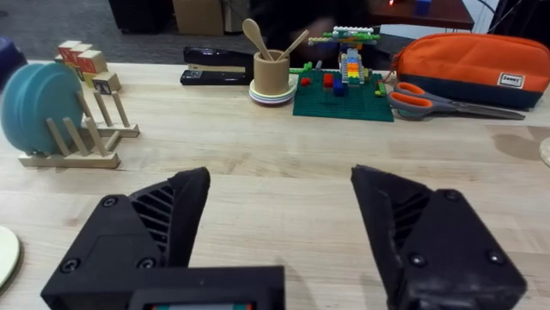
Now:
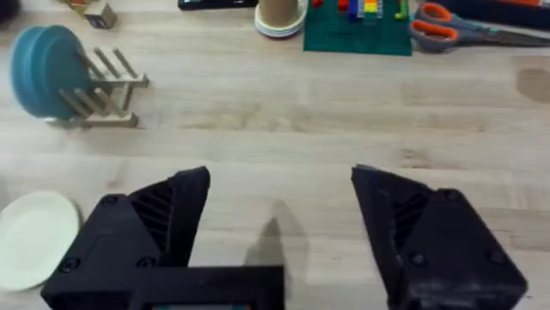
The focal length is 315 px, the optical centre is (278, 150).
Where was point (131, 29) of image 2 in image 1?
[133, 96]
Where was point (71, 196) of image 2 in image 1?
[20, 233]
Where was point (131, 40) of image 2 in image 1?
[130, 103]
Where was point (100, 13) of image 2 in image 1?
[106, 79]
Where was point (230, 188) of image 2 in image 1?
[210, 227]
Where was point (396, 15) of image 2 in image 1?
[376, 92]
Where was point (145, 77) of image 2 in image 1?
[137, 128]
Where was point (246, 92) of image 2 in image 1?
[235, 144]
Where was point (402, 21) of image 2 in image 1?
[382, 97]
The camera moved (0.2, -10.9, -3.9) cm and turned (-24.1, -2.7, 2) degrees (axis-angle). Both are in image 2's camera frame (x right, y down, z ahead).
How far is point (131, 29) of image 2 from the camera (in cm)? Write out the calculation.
Same point in image 1: (133, 96)
Lens distortion: small
Corrected for the turn = (133, 96) rotated by (24.1, 2.7, -2) degrees = (122, -52)
Parallax in y = -52 - 29 = -81 px
Pixels from centre = -52 - 150 = -202 px
Depth = (focal length × move down - pixels from centre × move ahead) / parallax = (315 × (-10.9) - (-202) × (-3.9)) / (-81) = (-3433.5 - 787.8) / (-81) = -4221.3 / (-81) = 52.1 cm
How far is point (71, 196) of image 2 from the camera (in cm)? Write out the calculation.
Same point in image 1: (20, 233)
Lens distortion: small
Corrected for the turn = (20, 233) rotated by (24.1, 2.7, -2) degrees = (50, 106)
Parallax in y = 106 - 196 = -90 px
Pixels from centre = 106 - 150 = -44 px
Depth = (focal length × move down - pixels from centre × move ahead) / parallax = (315 × (-10.9) - (-44) × (-3.9)) / (-90) = (-3433.5 - 171.6) / (-90) = -3605.1 / (-90) = 40.1 cm
